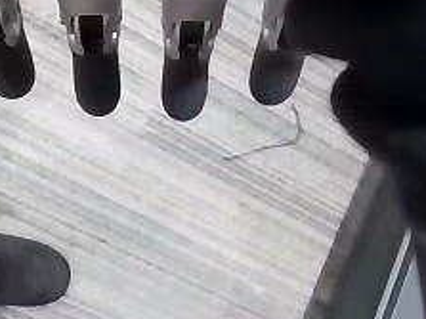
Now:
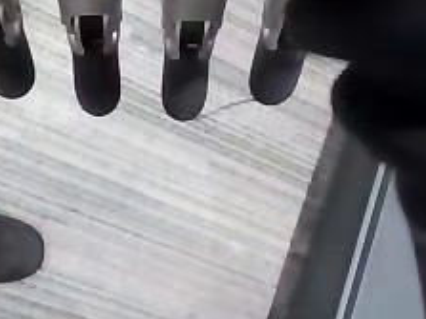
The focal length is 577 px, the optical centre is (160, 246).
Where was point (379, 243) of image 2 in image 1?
[402, 302]
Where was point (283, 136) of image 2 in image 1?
[314, 183]
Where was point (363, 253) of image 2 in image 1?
[387, 310]
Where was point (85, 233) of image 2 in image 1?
[110, 264]
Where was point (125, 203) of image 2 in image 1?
[152, 237]
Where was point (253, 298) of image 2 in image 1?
out of view
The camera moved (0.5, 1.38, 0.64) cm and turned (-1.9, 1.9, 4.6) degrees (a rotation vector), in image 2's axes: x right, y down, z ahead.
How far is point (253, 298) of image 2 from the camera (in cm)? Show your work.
In image 1: out of view, so can't triangulate
Estimated depth ≈ 51.5 cm
